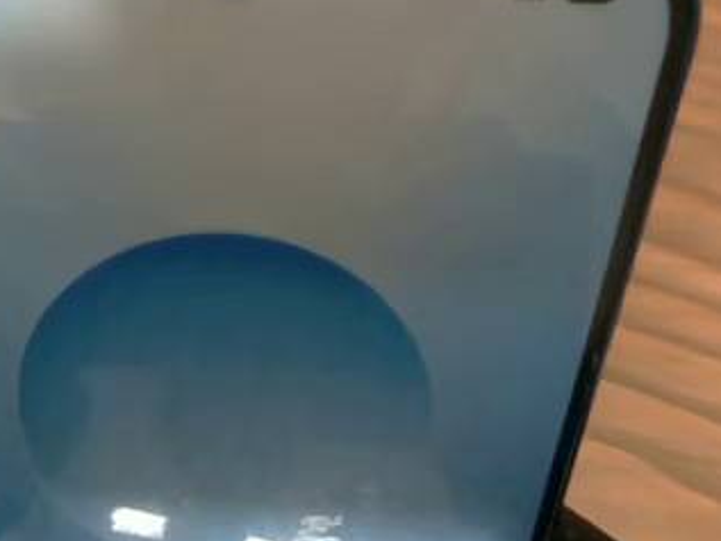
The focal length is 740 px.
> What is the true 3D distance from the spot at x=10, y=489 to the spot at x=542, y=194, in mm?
about 64 mm
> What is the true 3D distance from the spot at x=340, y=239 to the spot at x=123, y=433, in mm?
about 31 mm
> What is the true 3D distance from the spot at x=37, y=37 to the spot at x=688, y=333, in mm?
about 166 mm
